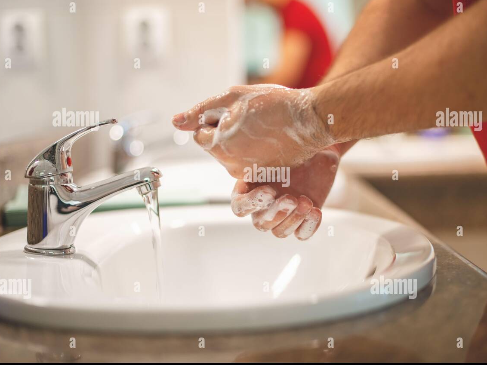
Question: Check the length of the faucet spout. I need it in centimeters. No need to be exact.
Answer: 15 cm

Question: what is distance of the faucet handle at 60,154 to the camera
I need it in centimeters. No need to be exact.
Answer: 76 cm

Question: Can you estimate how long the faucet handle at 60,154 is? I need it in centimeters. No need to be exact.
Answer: 11 cm

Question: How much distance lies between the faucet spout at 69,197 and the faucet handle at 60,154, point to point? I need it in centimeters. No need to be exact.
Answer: 4 cm

